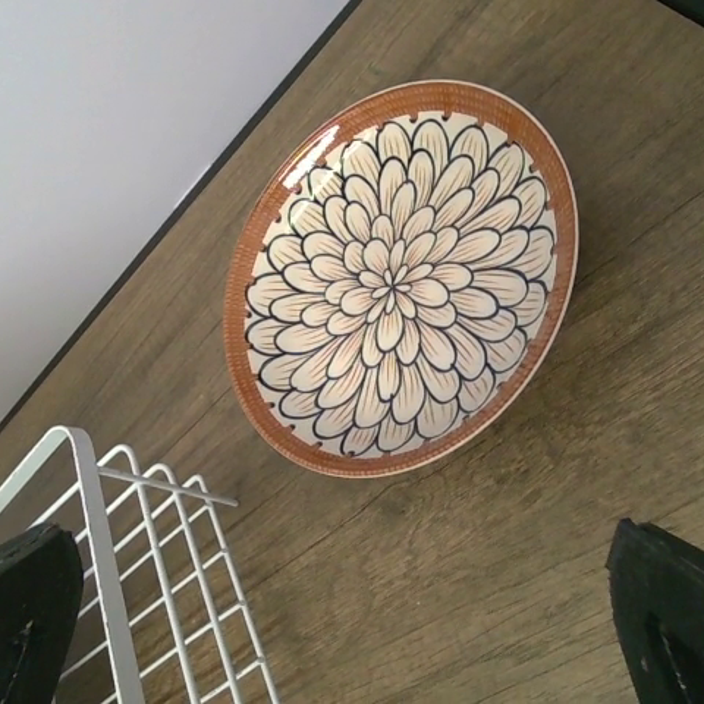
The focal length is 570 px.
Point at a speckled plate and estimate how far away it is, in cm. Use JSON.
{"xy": [401, 285], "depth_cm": 30.8}
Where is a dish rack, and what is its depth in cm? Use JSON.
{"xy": [150, 483], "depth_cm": 29.6}
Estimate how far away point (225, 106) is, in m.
0.46
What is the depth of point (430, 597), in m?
0.27
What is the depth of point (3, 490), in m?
0.30
